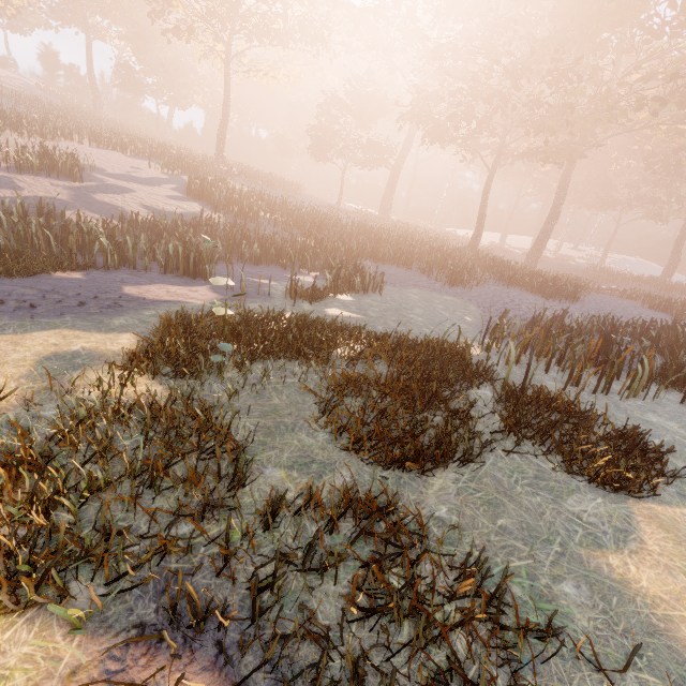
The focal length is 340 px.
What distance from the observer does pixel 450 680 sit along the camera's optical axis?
88.3 inches

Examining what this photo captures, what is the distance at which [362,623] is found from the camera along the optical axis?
269cm

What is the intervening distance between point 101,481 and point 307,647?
8.12 feet

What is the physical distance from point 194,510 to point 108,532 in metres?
0.81

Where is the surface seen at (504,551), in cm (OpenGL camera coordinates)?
(162, -210, -345)

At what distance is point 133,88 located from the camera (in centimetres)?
5281

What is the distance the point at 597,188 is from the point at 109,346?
211ft

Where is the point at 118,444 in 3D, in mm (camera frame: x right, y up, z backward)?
(-2718, -1226, -4152)

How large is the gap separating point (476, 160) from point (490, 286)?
39.6 m

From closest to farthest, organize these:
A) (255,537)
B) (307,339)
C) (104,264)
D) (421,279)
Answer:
(255,537) < (307,339) < (104,264) < (421,279)

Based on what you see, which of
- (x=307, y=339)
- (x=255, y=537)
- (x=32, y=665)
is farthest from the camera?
(x=307, y=339)

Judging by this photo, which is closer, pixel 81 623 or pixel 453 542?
pixel 81 623

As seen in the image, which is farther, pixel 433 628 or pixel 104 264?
pixel 104 264

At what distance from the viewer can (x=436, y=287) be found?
772 inches

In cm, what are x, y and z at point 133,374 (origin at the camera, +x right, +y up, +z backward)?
(-310, -47, -507)

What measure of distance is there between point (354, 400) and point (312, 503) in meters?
2.55

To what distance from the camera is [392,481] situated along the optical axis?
3854 millimetres

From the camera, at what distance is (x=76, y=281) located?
9.42m

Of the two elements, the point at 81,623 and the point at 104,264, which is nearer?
the point at 81,623

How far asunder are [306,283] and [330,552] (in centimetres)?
1218

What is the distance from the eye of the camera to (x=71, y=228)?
39.1 ft

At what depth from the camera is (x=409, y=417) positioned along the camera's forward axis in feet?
18.4

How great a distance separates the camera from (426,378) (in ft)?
20.7
